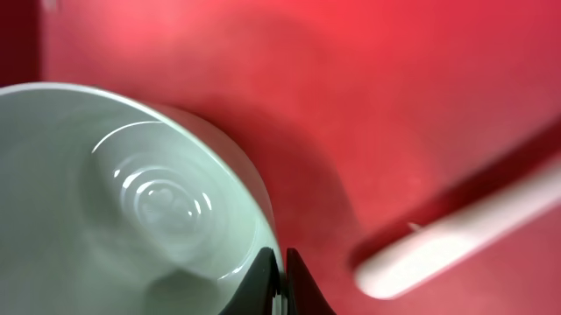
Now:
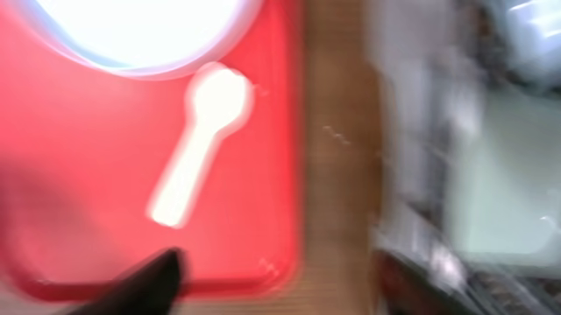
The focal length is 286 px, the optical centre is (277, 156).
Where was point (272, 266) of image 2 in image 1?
out of view
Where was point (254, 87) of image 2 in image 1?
out of view
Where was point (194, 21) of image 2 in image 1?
out of view
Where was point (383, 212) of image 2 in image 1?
out of view
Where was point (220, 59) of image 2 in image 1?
out of view
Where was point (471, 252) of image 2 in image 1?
out of view
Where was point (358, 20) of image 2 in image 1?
out of view
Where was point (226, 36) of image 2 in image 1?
out of view
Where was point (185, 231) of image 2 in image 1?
out of view
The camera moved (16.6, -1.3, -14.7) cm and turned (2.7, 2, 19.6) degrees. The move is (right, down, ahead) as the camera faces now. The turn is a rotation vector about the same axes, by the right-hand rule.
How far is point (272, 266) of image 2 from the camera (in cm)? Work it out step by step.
Same point in image 1: out of view, so can't triangulate
Depth by eye ≈ 29.4 cm
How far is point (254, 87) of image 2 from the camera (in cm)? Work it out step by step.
Same point in image 1: out of view, so can't triangulate
Depth by eye ≈ 24.2 cm
